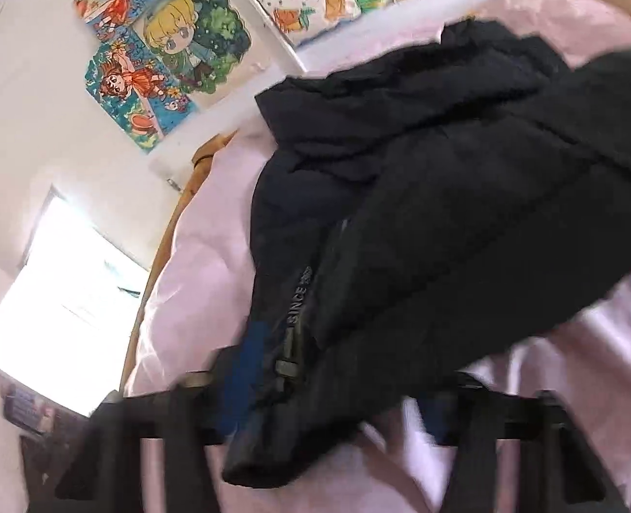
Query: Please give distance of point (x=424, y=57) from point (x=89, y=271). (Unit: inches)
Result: About 59.6 inches.
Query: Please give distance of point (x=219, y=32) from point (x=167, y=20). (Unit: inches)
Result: About 5.8 inches.
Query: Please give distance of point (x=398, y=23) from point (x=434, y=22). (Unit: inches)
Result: About 3.5 inches.
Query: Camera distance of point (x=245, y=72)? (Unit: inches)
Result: Close to 24.8 inches.
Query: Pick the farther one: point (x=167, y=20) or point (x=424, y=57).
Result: Point (x=167, y=20), by depth.
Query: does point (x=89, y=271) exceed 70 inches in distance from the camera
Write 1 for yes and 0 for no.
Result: 0
